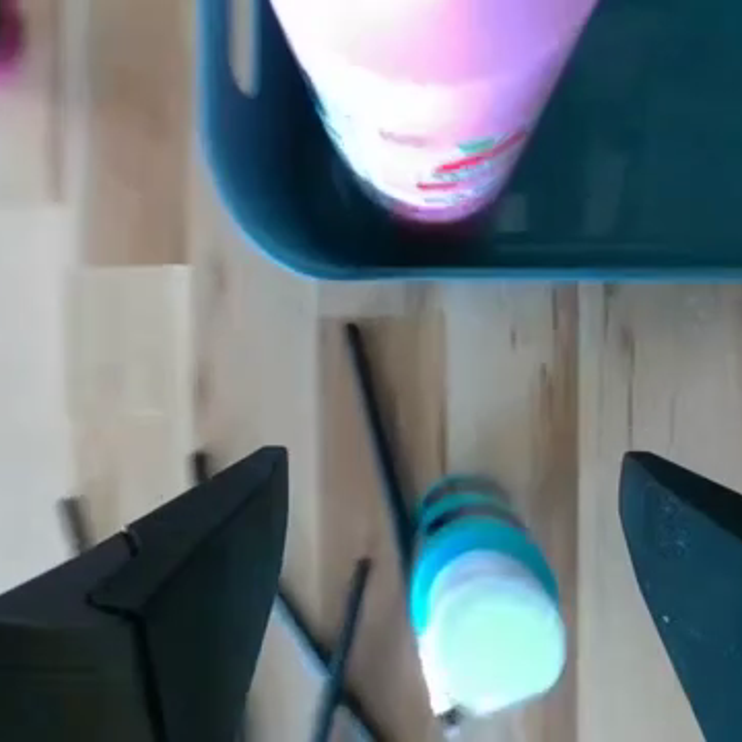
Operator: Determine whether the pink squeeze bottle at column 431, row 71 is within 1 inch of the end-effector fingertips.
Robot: no
